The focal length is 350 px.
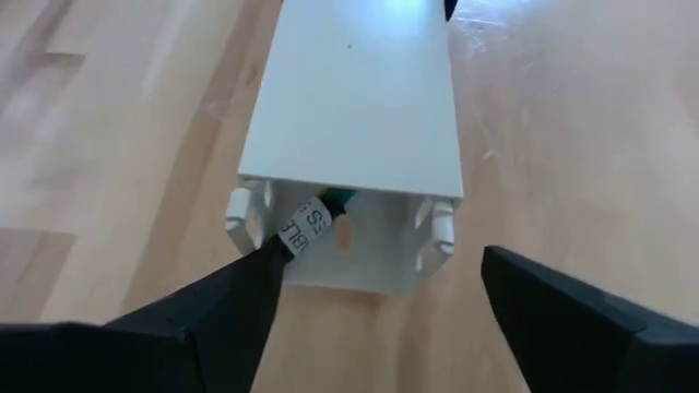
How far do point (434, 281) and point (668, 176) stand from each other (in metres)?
0.11

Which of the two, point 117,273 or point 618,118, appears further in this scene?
point 618,118

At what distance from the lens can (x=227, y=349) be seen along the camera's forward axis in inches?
2.73

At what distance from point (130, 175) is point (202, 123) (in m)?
0.04

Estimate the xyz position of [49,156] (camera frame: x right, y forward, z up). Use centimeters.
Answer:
(-13.8, 16.0, 2.0)

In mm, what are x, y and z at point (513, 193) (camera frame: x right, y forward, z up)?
(67, 146, 2)

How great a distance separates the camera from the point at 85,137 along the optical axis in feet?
0.54

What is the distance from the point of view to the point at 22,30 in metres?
0.20

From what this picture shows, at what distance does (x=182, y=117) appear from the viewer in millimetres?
168

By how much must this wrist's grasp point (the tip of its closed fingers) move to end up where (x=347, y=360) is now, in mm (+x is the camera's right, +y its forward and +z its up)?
(-12, 10, -36)

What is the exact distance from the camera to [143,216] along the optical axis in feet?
0.48

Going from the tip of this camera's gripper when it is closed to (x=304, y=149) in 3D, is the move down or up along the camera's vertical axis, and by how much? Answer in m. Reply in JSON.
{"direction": "up", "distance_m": 0.033}

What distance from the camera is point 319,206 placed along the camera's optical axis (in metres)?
0.11

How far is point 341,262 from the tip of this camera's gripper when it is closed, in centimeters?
1.9

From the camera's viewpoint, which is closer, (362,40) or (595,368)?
(595,368)

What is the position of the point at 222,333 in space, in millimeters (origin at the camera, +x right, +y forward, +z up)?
(-25, 66, -25)

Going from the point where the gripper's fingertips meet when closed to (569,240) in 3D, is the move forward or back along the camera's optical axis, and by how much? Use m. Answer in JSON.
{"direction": "forward", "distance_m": 0.027}

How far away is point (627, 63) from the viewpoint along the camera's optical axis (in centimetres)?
17.7

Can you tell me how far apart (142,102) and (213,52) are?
1.75 inches

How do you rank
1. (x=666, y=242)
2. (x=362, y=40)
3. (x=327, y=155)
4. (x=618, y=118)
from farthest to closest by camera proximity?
(x=618, y=118) > (x=666, y=242) > (x=362, y=40) > (x=327, y=155)

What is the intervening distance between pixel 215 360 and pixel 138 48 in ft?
0.63

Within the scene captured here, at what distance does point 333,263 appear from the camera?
122 millimetres

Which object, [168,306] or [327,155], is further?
[327,155]

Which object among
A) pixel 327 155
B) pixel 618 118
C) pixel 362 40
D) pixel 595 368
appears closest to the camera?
pixel 595 368

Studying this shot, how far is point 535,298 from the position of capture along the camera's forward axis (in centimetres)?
8.0

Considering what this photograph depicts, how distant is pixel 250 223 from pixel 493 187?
10.3 cm

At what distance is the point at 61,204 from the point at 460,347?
17.0 centimetres
